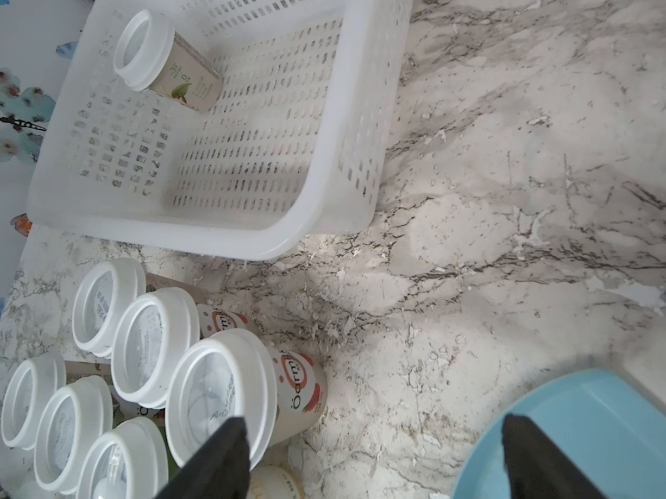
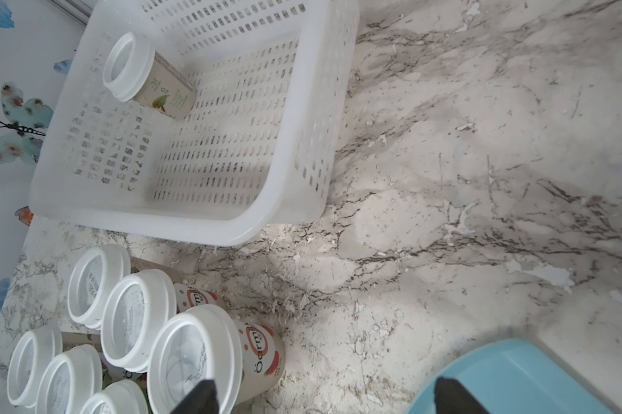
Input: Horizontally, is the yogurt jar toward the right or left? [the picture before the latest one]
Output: Left
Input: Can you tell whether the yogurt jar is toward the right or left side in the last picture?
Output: Left
